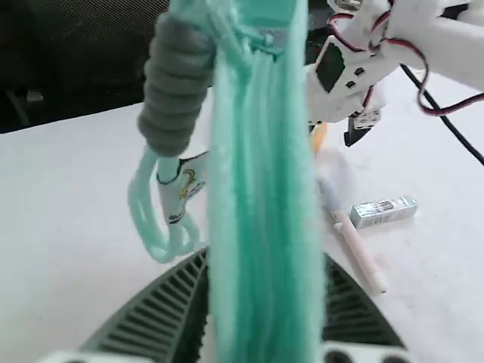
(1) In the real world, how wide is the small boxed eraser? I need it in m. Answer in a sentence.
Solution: It measures about 0.020 m.
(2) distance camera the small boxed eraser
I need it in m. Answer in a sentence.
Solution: It's about 0.306 m away.
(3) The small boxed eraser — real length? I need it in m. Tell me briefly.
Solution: Estimated 0.061 m.
